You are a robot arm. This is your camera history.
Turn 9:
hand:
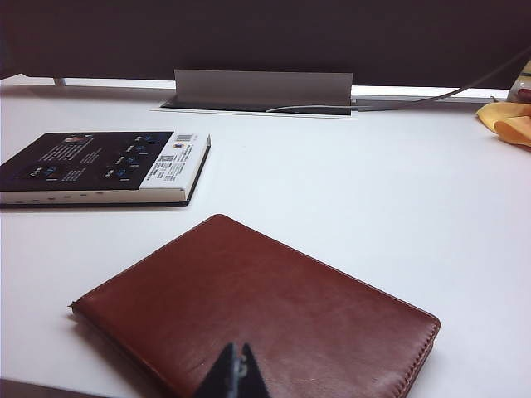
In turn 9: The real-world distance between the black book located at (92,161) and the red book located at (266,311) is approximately 0.333 m.
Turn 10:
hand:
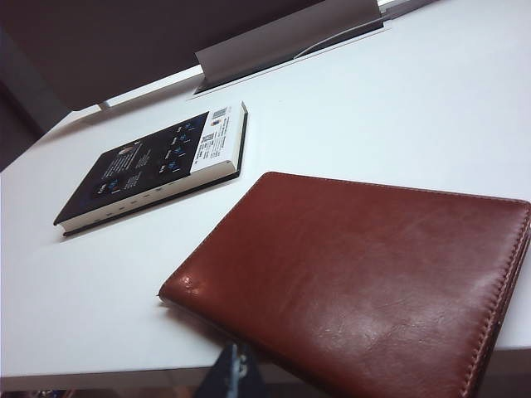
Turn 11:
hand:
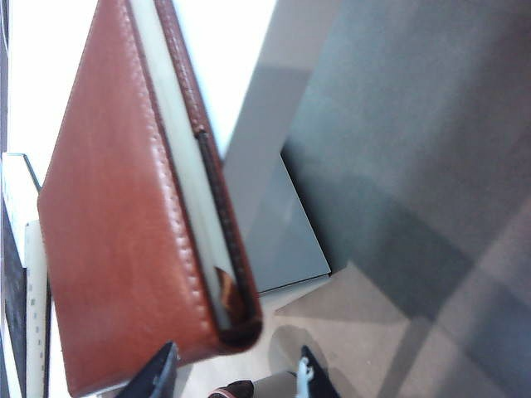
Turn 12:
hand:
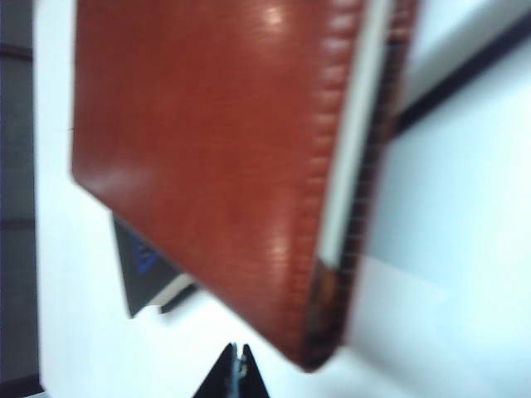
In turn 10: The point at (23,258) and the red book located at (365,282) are 0.450 m apart.
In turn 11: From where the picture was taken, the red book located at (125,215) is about 0.140 m away.
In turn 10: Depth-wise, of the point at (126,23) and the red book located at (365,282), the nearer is the red book located at (365,282).
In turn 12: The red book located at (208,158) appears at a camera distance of 0.106 m.
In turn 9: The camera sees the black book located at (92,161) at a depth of 0.477 m.
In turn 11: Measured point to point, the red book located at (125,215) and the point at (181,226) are 0.041 m apart.
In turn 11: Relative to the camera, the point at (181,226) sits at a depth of 0.110 m.
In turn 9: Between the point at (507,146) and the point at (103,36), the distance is 0.796 m.
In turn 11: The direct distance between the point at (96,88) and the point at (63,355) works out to 0.183 m.
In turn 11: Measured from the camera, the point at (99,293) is 0.173 m away.
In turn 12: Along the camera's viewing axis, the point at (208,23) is 0.105 m out.
